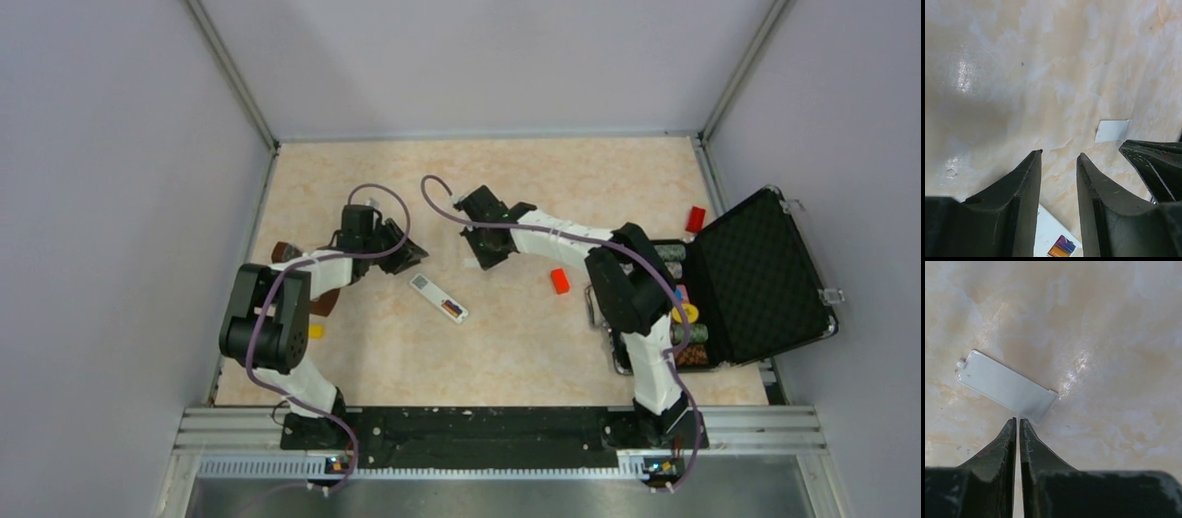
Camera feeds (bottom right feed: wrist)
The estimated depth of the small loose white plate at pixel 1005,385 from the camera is 15 cm.
